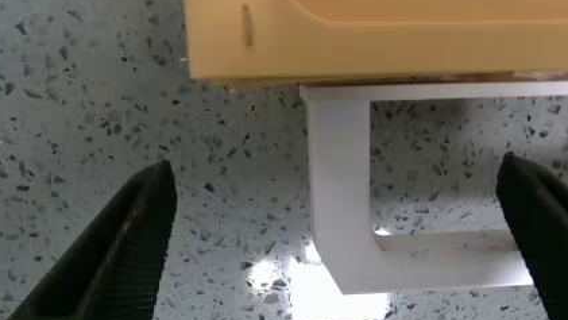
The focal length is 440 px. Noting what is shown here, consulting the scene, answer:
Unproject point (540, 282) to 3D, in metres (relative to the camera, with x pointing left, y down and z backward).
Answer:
(-0.059, 0.028, -0.095)

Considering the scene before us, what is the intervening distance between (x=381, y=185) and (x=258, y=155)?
0.044 m

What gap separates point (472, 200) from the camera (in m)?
0.154

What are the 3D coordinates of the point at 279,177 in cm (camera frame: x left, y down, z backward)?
(0.1, 0.6, -15.1)

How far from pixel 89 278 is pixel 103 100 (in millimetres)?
80

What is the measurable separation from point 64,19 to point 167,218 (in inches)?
2.97

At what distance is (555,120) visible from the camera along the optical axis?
0.149 metres

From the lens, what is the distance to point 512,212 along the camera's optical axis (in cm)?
10.9

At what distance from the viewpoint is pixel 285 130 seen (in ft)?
0.487

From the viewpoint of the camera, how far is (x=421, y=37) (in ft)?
0.223

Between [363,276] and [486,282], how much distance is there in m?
0.034

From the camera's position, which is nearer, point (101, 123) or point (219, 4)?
point (219, 4)

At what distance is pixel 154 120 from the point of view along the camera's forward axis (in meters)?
0.147

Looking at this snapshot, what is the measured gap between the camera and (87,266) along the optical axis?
8.3 cm

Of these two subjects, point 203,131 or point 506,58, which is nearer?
point 506,58

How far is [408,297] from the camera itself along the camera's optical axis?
16.0 centimetres

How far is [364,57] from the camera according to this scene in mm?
68

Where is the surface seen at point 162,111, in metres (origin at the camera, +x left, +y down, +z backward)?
(0.040, -0.016, -0.147)

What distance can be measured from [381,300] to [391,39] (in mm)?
118

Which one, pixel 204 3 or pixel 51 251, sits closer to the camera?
pixel 204 3

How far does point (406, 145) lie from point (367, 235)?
5.0cm
